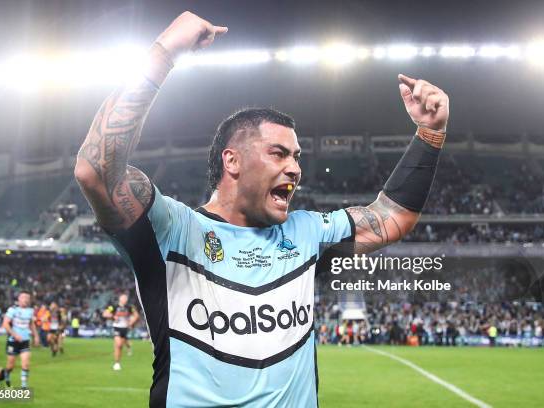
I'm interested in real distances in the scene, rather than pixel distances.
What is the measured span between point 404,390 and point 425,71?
2752 centimetres

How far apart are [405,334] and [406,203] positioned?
30945 mm

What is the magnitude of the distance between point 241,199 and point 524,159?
157ft

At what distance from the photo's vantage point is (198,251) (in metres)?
2.57

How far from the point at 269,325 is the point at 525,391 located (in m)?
14.1

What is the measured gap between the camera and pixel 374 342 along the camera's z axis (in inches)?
1298

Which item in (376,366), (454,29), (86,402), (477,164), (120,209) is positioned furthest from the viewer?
(477,164)

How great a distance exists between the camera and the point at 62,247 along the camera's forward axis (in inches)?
1642

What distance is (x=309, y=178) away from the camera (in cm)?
4632

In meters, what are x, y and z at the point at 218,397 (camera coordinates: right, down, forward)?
(-0.20, 0.71, 2.42)

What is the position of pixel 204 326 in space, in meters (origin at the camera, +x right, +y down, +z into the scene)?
(-0.26, 0.46, 2.49)

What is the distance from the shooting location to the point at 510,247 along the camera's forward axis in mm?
36819

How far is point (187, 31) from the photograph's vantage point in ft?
7.70

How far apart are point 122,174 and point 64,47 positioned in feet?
122

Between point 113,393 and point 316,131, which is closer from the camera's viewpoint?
point 113,393

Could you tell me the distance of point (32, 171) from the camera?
49.3 meters

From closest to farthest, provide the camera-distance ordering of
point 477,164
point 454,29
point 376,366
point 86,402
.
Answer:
point 86,402 → point 376,366 → point 454,29 → point 477,164

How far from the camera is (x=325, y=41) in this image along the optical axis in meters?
36.7

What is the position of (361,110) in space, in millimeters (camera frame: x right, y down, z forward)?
(6192, -6470, 45797)

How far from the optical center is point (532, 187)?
42.6 m

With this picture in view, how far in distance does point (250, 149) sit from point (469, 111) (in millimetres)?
44970

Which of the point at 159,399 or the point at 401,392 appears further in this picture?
the point at 401,392

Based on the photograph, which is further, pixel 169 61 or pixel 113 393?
pixel 113 393
